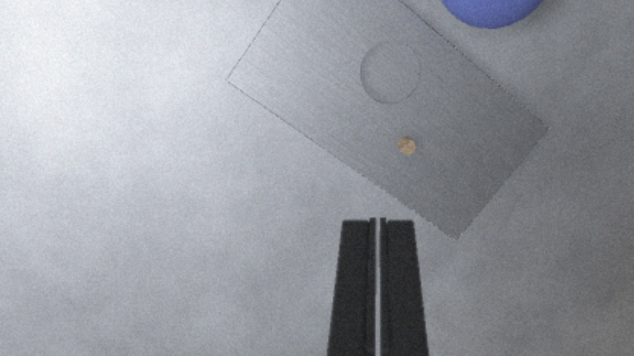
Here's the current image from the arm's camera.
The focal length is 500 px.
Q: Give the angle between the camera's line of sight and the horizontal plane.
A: approx. 72 deg
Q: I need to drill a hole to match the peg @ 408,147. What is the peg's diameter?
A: approx. 0.9 centimetres
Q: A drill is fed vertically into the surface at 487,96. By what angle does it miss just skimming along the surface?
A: approx. 90 deg
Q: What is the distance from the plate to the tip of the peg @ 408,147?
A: approx. 0.8 centimetres
